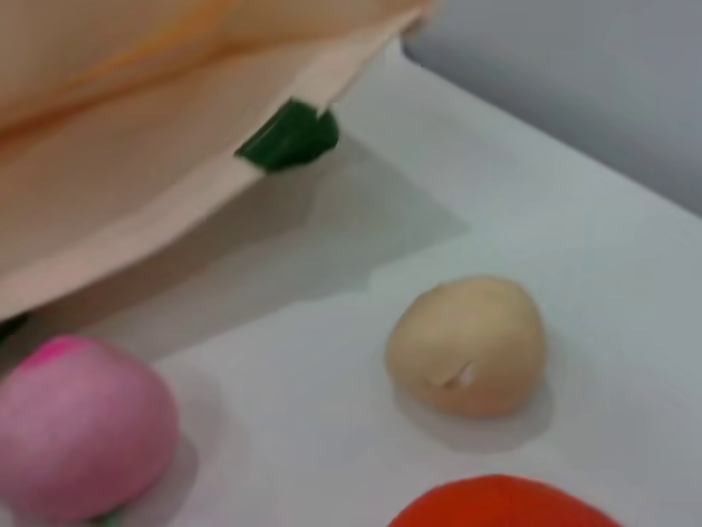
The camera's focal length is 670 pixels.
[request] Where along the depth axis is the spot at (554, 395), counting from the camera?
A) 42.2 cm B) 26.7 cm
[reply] B
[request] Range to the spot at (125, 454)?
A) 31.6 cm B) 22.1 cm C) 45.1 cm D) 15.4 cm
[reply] B
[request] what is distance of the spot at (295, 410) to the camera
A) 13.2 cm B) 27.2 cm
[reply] B
